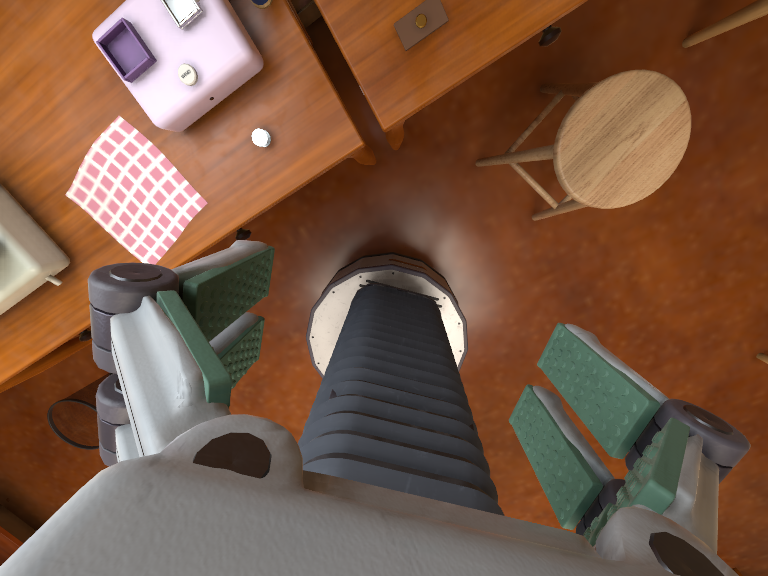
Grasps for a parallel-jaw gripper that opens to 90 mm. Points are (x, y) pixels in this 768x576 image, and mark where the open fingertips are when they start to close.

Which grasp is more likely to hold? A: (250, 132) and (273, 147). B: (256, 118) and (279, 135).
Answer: A

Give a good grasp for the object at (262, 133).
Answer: [[260, 154], [264, 122]]

